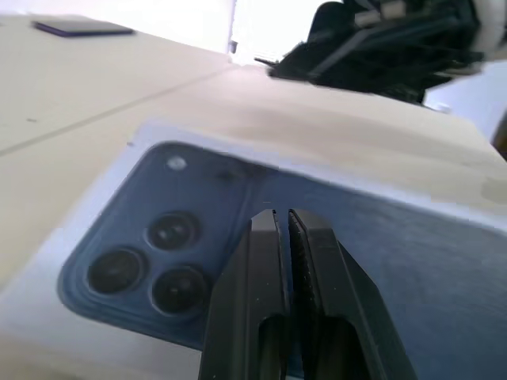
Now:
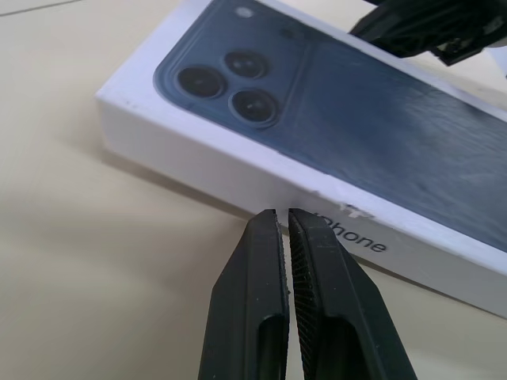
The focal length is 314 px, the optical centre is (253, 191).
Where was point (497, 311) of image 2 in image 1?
out of view
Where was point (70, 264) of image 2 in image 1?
out of view
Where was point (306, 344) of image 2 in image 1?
on the gripper
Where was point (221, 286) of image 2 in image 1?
on the gripper
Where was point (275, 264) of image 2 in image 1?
on the gripper
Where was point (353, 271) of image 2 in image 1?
on the gripper
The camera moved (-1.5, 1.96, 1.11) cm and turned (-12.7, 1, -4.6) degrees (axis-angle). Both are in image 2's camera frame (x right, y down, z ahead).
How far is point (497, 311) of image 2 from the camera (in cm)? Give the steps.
Same point in image 1: out of view, so can't triangulate
Depth ≈ 12.2 cm
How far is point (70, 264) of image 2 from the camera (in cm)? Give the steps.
Same point in image 1: out of view, so can't triangulate
Depth ≈ 9.8 cm
